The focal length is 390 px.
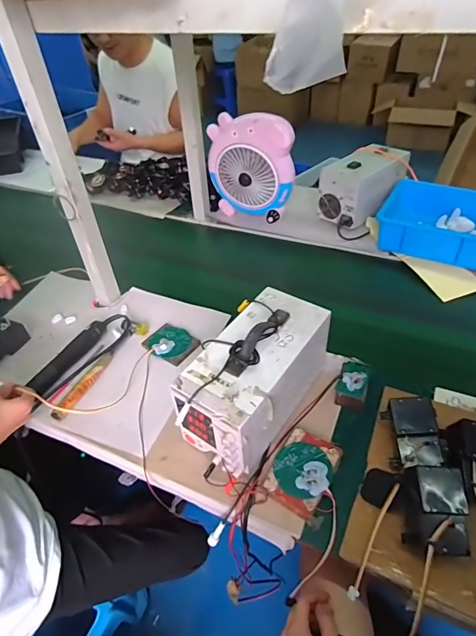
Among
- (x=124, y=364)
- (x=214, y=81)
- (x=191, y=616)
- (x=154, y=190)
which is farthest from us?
(x=154, y=190)

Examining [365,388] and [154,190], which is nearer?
[365,388]

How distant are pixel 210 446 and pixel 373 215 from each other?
763mm

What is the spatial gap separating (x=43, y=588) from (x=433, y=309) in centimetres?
92.9

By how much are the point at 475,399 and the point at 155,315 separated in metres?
0.633

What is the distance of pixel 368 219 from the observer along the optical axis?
41.18 inches

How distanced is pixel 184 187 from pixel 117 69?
625mm

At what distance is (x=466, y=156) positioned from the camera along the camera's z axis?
1913mm

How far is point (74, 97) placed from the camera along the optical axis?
1545mm

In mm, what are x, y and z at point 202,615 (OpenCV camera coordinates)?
(-95, 805, 1055)

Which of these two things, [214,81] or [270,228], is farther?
[270,228]

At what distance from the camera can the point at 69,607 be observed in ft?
2.259

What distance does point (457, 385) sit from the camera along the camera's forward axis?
0.723m

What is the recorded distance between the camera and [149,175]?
1.282 meters

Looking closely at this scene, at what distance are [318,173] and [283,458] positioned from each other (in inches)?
30.33

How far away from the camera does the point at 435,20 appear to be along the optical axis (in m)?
0.402

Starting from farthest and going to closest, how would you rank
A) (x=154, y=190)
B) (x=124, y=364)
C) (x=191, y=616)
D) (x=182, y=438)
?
(x=154, y=190) → (x=191, y=616) → (x=124, y=364) → (x=182, y=438)

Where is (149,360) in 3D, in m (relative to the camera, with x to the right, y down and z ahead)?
(-0.173, 0.083, 0.759)

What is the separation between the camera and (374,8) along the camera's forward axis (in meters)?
0.417

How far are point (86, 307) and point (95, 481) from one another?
57.8 centimetres

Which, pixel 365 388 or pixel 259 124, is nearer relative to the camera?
pixel 365 388

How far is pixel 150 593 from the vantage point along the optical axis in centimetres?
109.4

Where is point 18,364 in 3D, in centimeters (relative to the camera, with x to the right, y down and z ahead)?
(-44.8, 9.6, 79.5)
